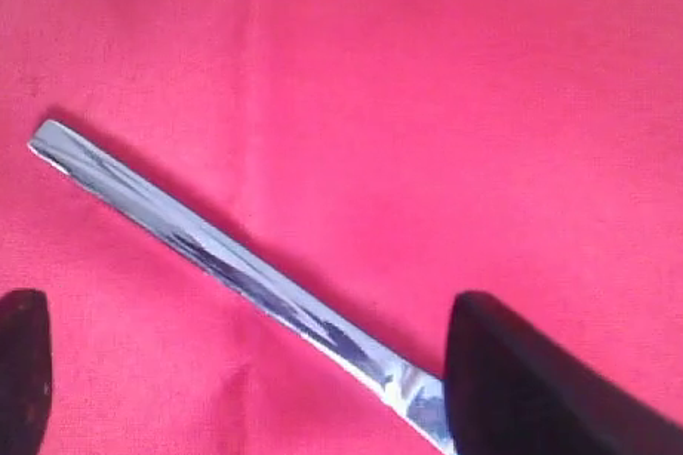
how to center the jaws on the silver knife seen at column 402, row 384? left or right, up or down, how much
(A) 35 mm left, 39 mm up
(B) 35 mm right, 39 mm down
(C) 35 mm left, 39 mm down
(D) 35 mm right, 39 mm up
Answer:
(B) 35 mm right, 39 mm down
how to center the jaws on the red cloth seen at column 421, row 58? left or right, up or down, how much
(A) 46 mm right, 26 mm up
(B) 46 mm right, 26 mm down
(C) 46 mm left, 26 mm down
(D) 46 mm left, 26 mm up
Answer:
(A) 46 mm right, 26 mm up
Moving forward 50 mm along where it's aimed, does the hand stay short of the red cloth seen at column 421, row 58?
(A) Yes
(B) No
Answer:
(A) Yes
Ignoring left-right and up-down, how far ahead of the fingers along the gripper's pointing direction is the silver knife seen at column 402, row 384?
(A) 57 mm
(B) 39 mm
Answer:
(B) 39 mm
